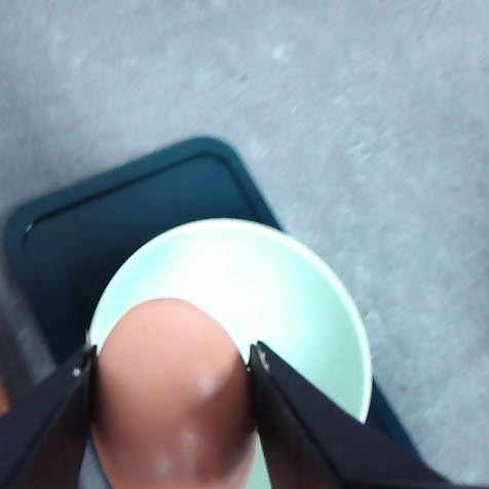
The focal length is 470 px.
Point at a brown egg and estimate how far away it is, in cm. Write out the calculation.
Location: (175, 430)
Endpoints: (95, 396), (250, 396)
Span in the image = 250 − 95 = 155 px
Real span ≈ 3.8 cm
Distance = focal length × real span / span in the image = 470 × 3.8 / 155 = 11.5 cm
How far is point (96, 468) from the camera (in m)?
0.249
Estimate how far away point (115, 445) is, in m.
0.111
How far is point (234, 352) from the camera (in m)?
0.118
